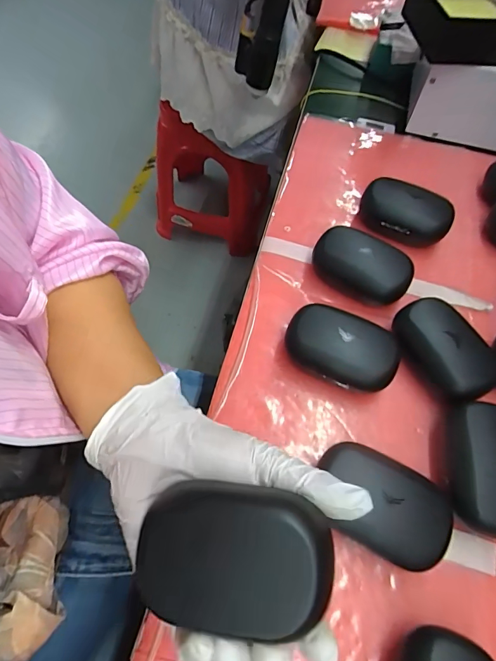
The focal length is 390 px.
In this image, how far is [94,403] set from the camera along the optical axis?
22.0 cm

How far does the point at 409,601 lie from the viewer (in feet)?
0.79

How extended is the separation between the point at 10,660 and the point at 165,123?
1.13m

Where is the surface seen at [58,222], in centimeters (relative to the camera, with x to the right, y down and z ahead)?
(-12.4, -7.1, 25.6)

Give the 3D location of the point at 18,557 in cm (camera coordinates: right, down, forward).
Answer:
(-11.8, 11.7, 20.1)

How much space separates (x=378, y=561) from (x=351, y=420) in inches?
3.65

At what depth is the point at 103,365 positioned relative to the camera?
0.23 metres

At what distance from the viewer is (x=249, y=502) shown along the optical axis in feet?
0.55

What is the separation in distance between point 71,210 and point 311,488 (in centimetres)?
23.7

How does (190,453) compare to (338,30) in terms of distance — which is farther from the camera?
(338,30)

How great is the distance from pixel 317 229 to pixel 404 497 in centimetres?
25.7

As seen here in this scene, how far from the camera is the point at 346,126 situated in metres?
0.48

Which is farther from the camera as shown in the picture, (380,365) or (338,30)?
(338,30)

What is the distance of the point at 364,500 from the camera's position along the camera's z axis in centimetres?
17.1

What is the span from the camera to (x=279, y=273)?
1.194ft

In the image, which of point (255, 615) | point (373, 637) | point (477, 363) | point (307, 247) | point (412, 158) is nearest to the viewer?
point (255, 615)

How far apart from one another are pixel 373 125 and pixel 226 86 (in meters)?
0.51

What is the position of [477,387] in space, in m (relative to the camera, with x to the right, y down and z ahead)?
(0.166, 0.042, 0.283)

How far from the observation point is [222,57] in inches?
31.79

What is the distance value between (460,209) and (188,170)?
1397 mm

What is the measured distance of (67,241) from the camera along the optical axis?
0.875 feet

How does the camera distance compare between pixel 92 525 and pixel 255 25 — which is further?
pixel 255 25

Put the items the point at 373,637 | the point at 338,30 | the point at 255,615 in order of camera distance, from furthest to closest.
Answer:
the point at 338,30
the point at 373,637
the point at 255,615
